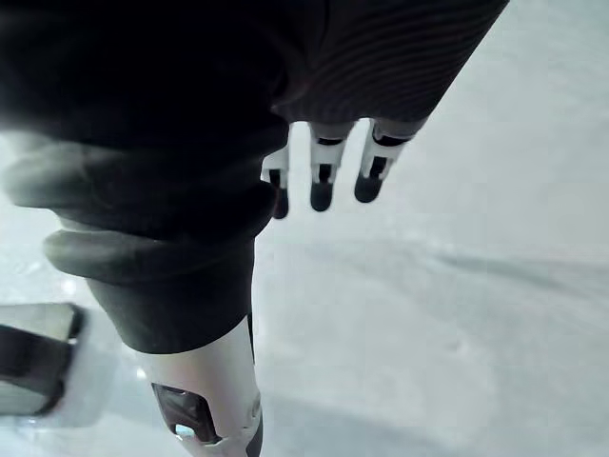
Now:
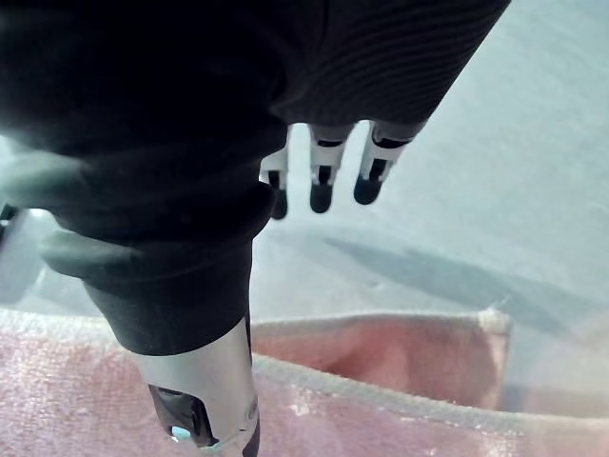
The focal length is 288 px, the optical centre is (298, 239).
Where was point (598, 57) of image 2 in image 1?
[605, 55]
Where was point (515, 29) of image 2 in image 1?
[515, 46]
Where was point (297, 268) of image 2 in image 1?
[353, 326]
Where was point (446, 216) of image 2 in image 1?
[498, 246]
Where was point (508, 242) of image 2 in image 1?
[572, 262]
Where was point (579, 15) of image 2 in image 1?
[575, 18]
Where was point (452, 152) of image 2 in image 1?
[485, 178]
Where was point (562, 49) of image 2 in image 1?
[568, 54]
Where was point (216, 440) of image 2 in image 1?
on the gripper
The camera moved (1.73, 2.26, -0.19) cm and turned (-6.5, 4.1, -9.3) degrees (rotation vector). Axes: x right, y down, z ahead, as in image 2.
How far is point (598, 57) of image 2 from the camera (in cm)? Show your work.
Match in image 1: (605, 55)
Lens distortion: too large to triangulate
Depth by eye ≈ 35.3 cm
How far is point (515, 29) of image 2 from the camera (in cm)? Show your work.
Match in image 1: (515, 46)
Lens distortion: small
Without the rotation = (515, 46) rotated by (6.5, -4.1, 9.3) degrees = (530, 46)
Disparity in y = 46 − 29 = 17 px
Pixels from centre = 46 − 239 = -193 px
Depth = (focal length × move down − pixels from centre × move ahead) / disparity = (288 × 2.26 − (-193) × (-0.19)) / 17 = (650.88 − 36.67) / 17 = 614.21 / 17 = 36.1 cm
